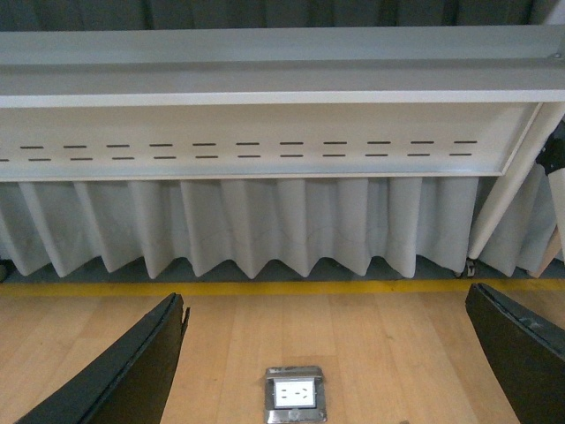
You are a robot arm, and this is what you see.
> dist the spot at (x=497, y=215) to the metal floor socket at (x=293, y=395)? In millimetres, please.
594 mm
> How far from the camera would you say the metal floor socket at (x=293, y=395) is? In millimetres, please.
660 mm
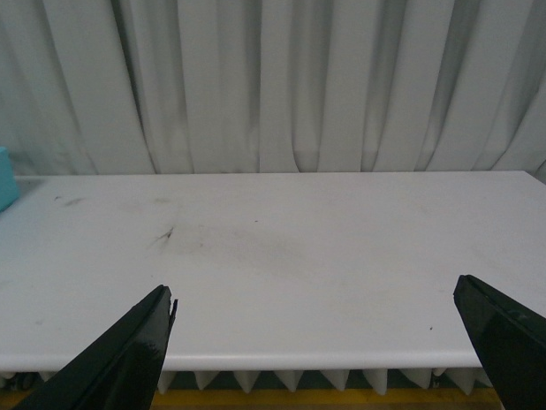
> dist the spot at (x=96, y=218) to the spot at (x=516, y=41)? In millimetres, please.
768 mm
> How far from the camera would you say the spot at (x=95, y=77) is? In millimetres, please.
600 mm
